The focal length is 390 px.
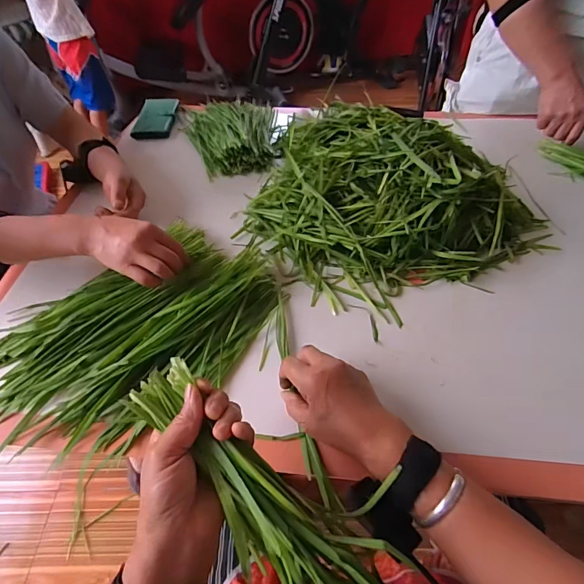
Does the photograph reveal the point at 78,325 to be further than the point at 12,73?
No

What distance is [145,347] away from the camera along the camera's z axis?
0.464 meters

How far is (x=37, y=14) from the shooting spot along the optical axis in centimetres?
172.5

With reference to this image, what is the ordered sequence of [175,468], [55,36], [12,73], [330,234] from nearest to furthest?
[175,468]
[330,234]
[12,73]
[55,36]

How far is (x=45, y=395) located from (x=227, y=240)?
32.0 centimetres

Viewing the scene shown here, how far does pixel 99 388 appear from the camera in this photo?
0.438 metres

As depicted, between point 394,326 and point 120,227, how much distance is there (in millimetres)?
363

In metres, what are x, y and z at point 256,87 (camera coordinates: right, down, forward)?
(-0.223, -1.283, 2.449)

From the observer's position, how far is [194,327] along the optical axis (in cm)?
48.0

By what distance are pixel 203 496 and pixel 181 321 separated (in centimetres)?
23.1

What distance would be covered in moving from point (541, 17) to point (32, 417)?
1.030m

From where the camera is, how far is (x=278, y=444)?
1.346 ft

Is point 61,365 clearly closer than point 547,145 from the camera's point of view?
Yes

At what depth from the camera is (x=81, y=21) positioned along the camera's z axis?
1.776 metres

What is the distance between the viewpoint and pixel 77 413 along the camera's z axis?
42.8cm

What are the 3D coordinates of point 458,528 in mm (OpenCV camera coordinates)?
(134, 190, 314)

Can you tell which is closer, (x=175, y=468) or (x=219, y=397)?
(x=175, y=468)

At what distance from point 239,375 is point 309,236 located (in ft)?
0.729

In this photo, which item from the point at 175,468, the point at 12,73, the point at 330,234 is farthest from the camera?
the point at 12,73

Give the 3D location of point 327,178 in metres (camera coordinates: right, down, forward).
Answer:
(0.053, -0.167, 0.577)

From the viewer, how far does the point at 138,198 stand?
24.21 inches

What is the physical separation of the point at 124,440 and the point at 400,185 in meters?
0.463

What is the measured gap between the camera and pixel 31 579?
923mm
